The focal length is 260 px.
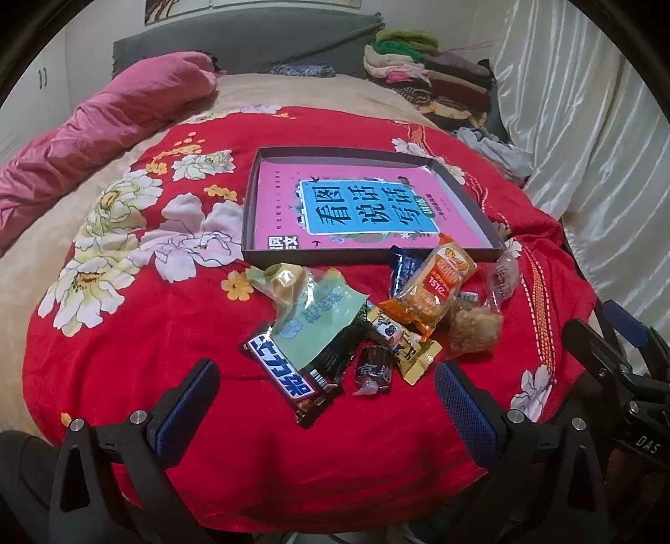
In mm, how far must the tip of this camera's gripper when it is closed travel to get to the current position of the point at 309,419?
69

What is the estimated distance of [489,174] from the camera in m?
0.454

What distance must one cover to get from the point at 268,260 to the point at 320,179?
0.185 m

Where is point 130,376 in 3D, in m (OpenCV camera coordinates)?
(-0.167, 0.075, 0.159)

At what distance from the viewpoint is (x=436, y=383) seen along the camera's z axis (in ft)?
0.357

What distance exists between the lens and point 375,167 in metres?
0.384

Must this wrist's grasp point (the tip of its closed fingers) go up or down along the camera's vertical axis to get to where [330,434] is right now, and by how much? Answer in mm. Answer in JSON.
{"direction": "down", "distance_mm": 69}

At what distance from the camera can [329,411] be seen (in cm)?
17.1

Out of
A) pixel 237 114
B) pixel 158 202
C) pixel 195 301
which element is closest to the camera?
pixel 195 301

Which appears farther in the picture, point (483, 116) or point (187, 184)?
point (483, 116)

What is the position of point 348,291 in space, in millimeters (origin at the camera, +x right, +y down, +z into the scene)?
(15, 3, 207)

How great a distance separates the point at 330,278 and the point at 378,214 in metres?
0.139

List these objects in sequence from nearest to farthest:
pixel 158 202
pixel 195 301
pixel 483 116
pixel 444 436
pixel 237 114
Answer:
pixel 444 436, pixel 195 301, pixel 158 202, pixel 237 114, pixel 483 116

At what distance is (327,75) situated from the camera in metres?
1.280

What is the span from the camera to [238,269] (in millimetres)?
213

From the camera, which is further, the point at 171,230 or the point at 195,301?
the point at 171,230

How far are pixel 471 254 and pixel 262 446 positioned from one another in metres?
0.270

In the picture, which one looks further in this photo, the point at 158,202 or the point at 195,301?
the point at 158,202

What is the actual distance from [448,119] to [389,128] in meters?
1.235

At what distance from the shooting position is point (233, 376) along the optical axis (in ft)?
0.564

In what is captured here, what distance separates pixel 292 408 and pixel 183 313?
0.384 feet

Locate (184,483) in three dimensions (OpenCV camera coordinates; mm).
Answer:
(-102, 137, 119)

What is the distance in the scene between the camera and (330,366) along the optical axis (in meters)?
0.184

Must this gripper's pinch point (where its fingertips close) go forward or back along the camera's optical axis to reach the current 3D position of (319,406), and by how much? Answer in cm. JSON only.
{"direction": "forward", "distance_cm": 3.9}

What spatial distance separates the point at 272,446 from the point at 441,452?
0.127 meters

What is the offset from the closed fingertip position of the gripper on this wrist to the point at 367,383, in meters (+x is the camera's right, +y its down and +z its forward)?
(0.027, 0.035, 0.045)

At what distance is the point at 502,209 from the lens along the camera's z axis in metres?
0.344
